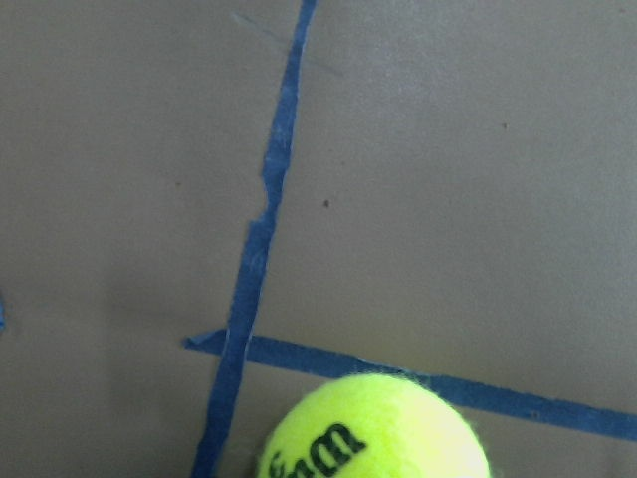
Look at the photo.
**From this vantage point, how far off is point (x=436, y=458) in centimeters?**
11.3 cm

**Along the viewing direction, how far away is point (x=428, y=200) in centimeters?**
17.4 cm

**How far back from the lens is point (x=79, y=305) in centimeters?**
16.8 cm

